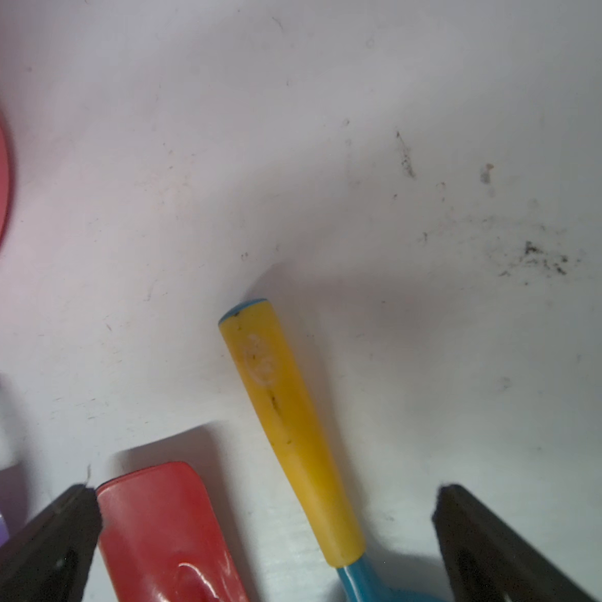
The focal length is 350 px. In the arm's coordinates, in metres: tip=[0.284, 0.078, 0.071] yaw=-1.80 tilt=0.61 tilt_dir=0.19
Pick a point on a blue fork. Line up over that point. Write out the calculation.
Blue fork: at (285, 426)
Going straight down, the gripper lands at: (299, 452)
Error right in the image ≈ -0.005 m
Error up in the image ≈ 0.009 m
Image right, in the arm's axes = (cos(yaw), sin(yaw)) = (cos(-1.80), sin(-1.80)) = (-0.227, -0.974)
Image up, in the arm's axes = (-sin(yaw), cos(yaw)) = (0.974, -0.227)
Move = error right × image right + error up × image up = -0.005 × (-0.227, -0.974) + 0.009 × (0.974, -0.227) = (0.010, 0.003) m
New position = tip + move = (0.284, 0.078) + (0.010, 0.003) = (0.294, 0.081) m
Distance to move = √(0.010² + 0.003²) = 0.010 m
Lined up to begin with (within 0.02 m)? 0.010 < 0.02, so yes
